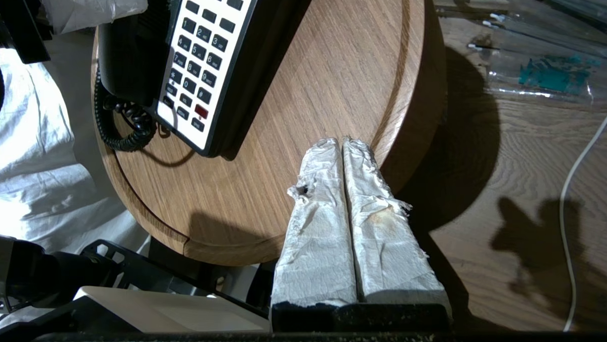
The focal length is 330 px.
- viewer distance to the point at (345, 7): 25.4 cm.
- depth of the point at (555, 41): 54.2 cm.
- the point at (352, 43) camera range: 25.1 cm.
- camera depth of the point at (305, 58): 27.2 cm.
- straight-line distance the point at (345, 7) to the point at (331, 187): 21.0 cm.
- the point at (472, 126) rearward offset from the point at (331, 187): 62.6 cm.
